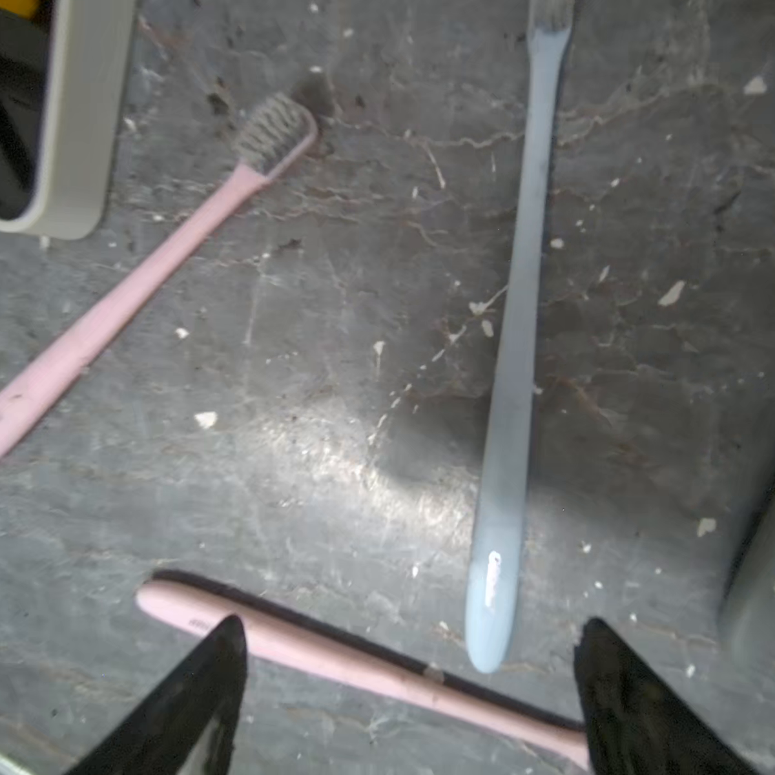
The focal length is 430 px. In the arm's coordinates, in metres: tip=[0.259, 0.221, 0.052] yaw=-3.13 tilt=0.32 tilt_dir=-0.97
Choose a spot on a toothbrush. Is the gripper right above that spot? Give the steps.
Toothbrush: at (276, 135)
Where the gripper would land: (447, 531)
Offset right in the picture ≈ -0.046 m
Offset up in the picture ≈ 0.107 m
Picture right, in the arm's axes = (cos(yaw), sin(yaw)) = (cos(-3.13), sin(-3.13)) = (-1.000, -0.012)
Picture up, in the arm's axes = (-sin(yaw), cos(yaw)) = (0.012, -1.000)
Move = offset right * picture right + offset up * picture up = -0.046 * (-1.000, -0.012) + 0.107 * (0.012, -1.000) = (0.047, -0.106) m
New position = tip + move = (0.259, 0.221) + (0.047, -0.106) = (0.306, 0.115) m
Length of the move = sqrt(0.047^2 + (-0.106)^2) = 0.116 m
Lined up (within 0.02 m)? 0.116 >= 0.02, so no
